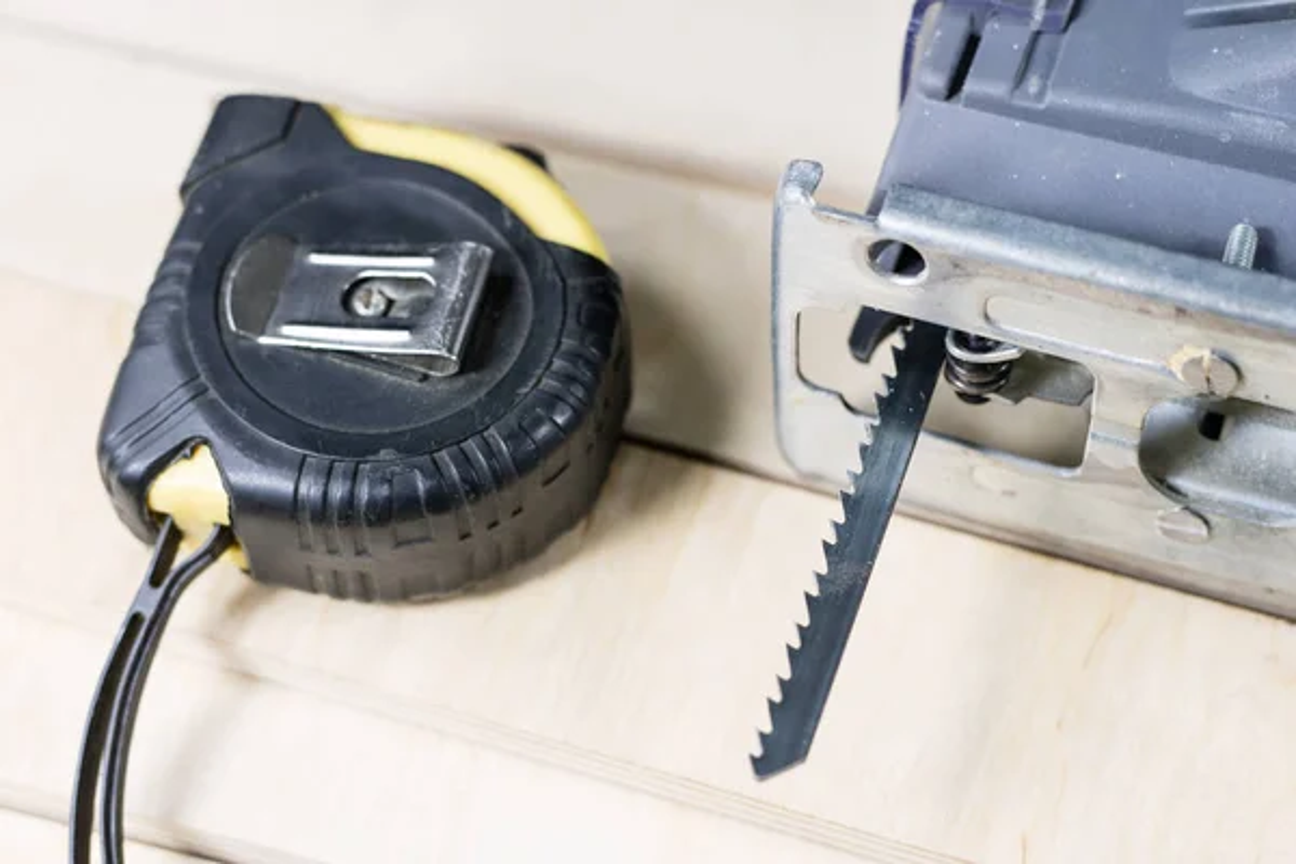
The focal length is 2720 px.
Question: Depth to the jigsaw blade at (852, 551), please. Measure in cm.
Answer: Its depth is about 39.8 centimetres.

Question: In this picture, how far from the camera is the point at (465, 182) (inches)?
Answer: The point at (465, 182) sits about 17.3 inches away.

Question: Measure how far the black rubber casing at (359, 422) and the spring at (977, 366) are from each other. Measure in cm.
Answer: Around 9.4 centimetres, point to point.

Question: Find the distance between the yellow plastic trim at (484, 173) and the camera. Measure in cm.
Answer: Approximately 44.0 centimetres.

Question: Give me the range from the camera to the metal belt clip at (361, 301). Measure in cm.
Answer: About 42.6 centimetres.

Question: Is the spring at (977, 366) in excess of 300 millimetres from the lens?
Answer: Yes

